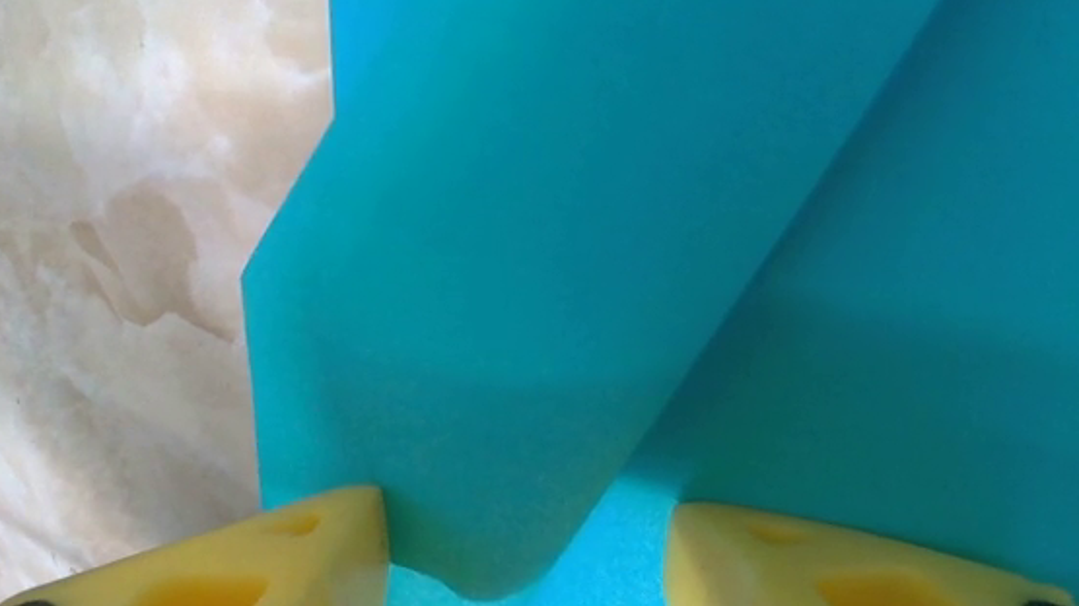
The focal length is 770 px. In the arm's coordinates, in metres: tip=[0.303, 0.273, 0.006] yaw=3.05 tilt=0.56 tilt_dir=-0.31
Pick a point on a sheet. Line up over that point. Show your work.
Sheet: pixel (695, 51)
Going straight down, the gripper lands at: (544, 522)
Offset right in the picture ≈ 0.016 m
Offset up in the picture ≈ 0.058 m
Picture right, in the arm's axes = (cos(yaw), sin(yaw)) = (cos(3.05), sin(3.05)) = (-0.996, 0.091)
Picture up, in the arm's axes = (-sin(yaw), cos(yaw)) = (-0.091, -0.996)
Move = offset right × picture right + offset up × picture up = 0.016 × (-0.996, 0.091) + 0.058 × (-0.091, -0.996) = (-0.021, -0.056) m
New position = tip + move = (0.303, 0.273) + (-0.021, -0.056) = (0.282, 0.217) m
Length of the move = √((-0.021)² + (-0.056)²) = 0.060 m
Lined up already (within 0.02 m)? 0.060 ≥ 0.02, so no
